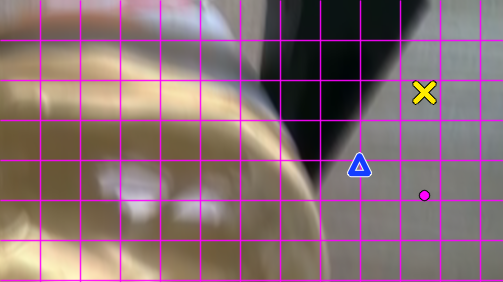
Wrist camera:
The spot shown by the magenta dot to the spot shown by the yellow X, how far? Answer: Measured in 3D, the distance from the spot shown by the magenta dot to the spot shown by the yellow X is 0.036 metres.
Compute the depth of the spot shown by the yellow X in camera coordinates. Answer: The spot shown by the yellow X has a depth from the camera of 0.187 metres.
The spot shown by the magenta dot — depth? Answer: The spot shown by the magenta dot has a depth from the camera of 0.202 metres.
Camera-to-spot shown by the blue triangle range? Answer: The spot shown by the blue triangle has a depth from the camera of 0.196 metres.
